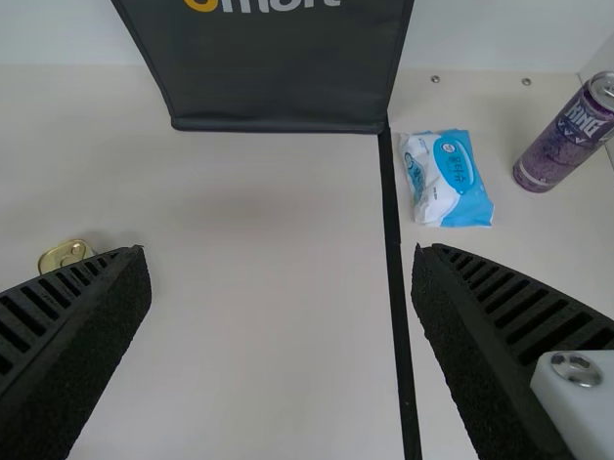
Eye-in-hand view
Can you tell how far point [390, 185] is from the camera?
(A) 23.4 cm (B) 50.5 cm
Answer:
(B)
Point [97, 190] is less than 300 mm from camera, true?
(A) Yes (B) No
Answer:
(B)
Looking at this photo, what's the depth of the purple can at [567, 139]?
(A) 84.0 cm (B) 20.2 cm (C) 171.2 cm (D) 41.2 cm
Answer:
(D)
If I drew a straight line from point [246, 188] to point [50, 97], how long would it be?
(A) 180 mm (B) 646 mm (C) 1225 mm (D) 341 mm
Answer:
(D)
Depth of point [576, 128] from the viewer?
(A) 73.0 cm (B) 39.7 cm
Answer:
(B)
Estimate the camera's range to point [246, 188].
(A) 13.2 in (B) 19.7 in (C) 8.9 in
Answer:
(B)
